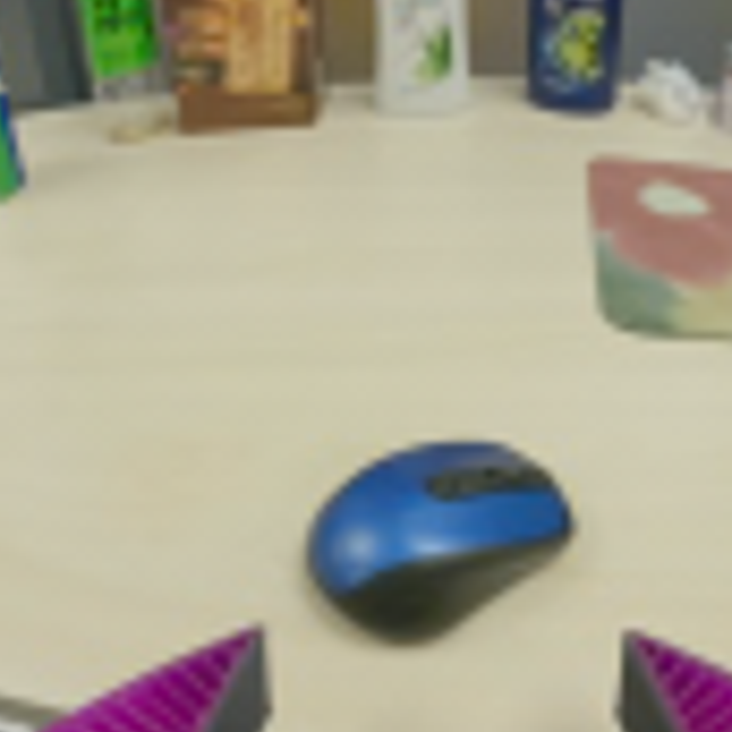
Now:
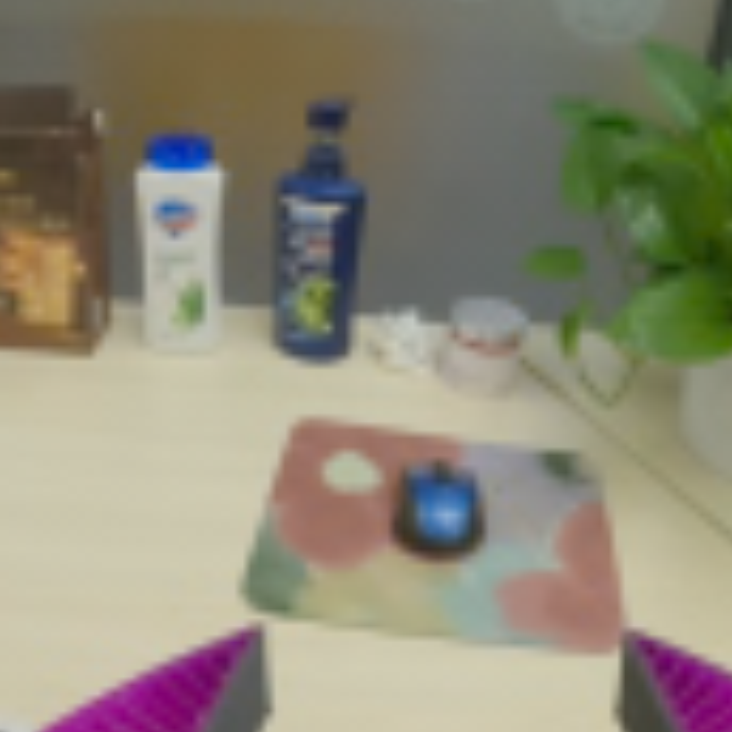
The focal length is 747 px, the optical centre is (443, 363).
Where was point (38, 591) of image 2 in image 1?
[321, 341]
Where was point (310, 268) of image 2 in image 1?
[576, 2]
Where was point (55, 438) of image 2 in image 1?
[297, 194]
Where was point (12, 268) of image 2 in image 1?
[216, 28]
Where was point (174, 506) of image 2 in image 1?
[477, 240]
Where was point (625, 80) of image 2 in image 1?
out of view
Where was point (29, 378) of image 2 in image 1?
[244, 151]
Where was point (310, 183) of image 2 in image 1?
out of view
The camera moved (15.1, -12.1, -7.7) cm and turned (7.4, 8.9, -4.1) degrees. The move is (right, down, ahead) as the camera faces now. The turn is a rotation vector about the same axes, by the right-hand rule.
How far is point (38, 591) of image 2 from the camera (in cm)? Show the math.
In image 1: (321, 341)
Lens distortion: too large to triangulate
Depth by eye ~ 42.0 cm
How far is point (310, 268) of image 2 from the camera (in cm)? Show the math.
In image 1: (576, 2)
Lens distortion: too large to triangulate
Depth by eye ~ 64.5 cm
